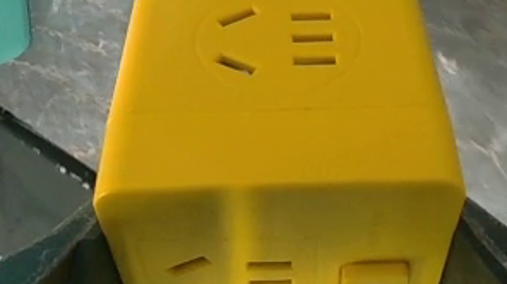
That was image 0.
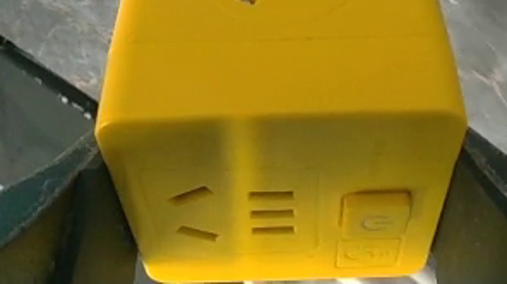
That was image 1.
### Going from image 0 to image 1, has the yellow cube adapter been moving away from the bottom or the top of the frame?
the bottom

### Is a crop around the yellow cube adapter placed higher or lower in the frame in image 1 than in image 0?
higher

